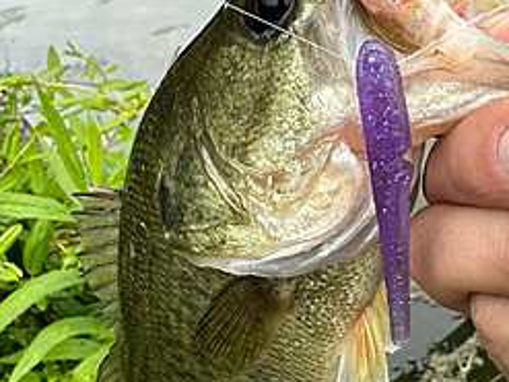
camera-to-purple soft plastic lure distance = 163 millimeters
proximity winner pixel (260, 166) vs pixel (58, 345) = pixel (260, 166)
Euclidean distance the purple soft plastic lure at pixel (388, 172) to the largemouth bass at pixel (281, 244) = 39 millimeters
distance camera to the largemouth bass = 194 millimeters
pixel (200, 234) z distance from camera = 201 millimeters
